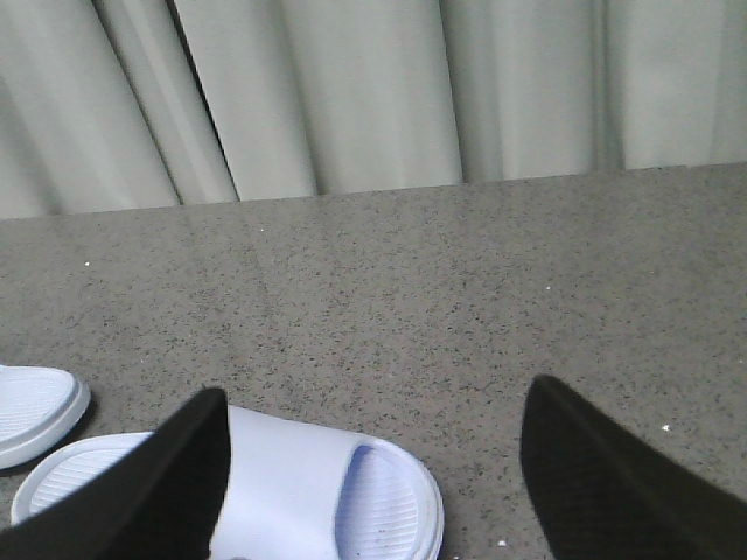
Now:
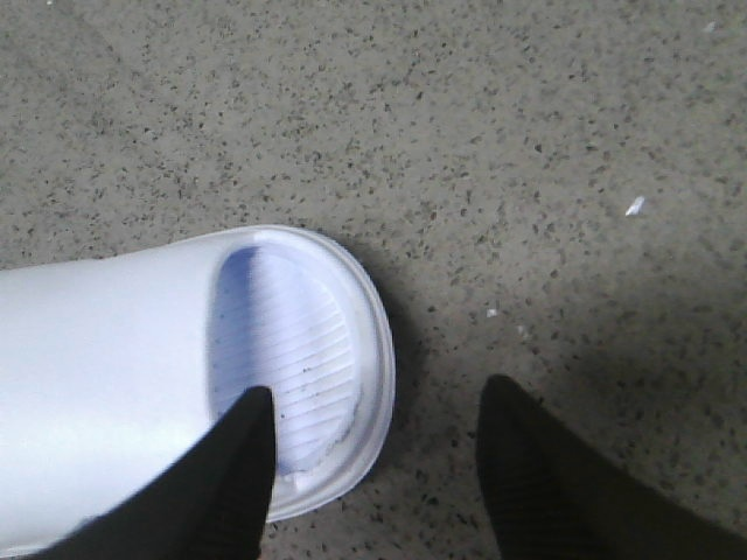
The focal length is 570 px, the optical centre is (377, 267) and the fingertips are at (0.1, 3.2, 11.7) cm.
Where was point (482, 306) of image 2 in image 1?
[497, 537]
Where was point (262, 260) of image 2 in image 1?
[371, 458]
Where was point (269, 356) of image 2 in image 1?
[358, 517]
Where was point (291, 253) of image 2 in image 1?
[393, 459]
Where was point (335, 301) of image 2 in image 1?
[413, 494]
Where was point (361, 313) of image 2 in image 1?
[430, 503]
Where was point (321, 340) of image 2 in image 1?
[397, 515]
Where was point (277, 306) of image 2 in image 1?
[372, 488]
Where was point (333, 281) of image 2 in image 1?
[416, 481]
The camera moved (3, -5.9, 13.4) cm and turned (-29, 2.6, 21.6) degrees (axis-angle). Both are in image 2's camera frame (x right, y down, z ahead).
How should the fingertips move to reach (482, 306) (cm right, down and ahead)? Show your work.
In image 1: (497, 537)
Lens distortion: small
Without the rotation = (497, 537) rotated by (29, -2.6, -21.6) degrees = (493, 184)
Disparity in y = 184 - 306 = -122 px
Pixels from centre = 184 - 267 = -83 px
Depth = (focal length * move down - pixels from centre * move ahead) / disparity = (570 * (-5.9) - (-83) * 13.4) / (-122) = (-3363 - (-1112.2)) / (-122) = -2250.8 / (-122) = 18.4 cm
Right of the camera = (x - centre x) * depth / focal length = (482 - 377) * 18.4 / 570 = 3.4 cm
Down from the camera = (y - centre y) * depth / focal length = (306 - 267) * 18.4 / 570 = 1.3 cm
From the fingertips = (right, down, depth) - fingertips = (3.4, 1.3, 18.4) - (0.1, 3.2, 11.7) = (3.3, -1.9, 6.7) cm
Would closing now pinch that exact spot? no
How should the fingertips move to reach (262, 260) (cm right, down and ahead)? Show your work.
In image 1: (371, 458)
Lens distortion: small
Without the rotation = (371, 458) rotated by (29, -2.6, -21.6) degrees = (360, 162)
Disparity in x = 360 - 262 = 98 px
Pixels from centre = 360 - 377 = -17 px
Depth = (focal length * move right - pixels from centre * move ahead) / disparity = (570 * 3 - (-17) * 13.4) / 98 = (1710 - (-227.8)) / 98 = 1937.8 / 98 = 19.8 cm
Right of the camera = (x - centre x) * depth / focal length = (262 - 377) * 19.8 / 570 = -4.0 cm
Down from the camera = (y - centre y) * depth / focal length = (260 - 267) * 19.8 / 570 = -0.2 cm
From the fingertips = (right, down, depth) - fingertips = (-4.0, -0.2, 19.8) - (0.1, 3.2, 11.7) = (-4.1, -3.4, 8.1) cm
Would closing now pinch that exact spot? no
